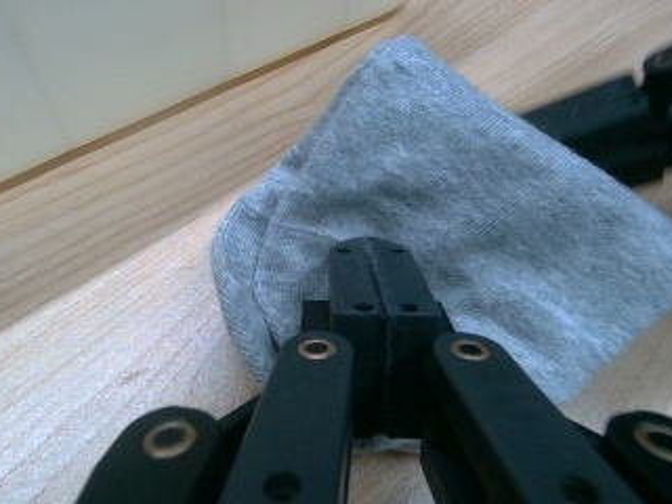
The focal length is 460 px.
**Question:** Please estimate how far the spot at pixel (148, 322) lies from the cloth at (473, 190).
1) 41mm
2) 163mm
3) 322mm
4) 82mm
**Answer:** 4)

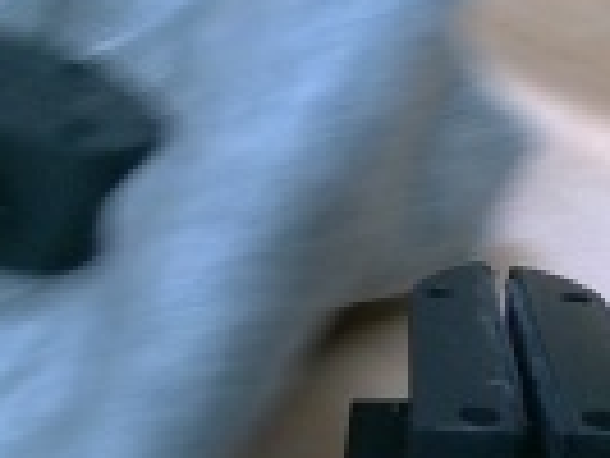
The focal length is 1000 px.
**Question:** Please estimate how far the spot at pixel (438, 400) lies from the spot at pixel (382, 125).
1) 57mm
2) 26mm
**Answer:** 2)

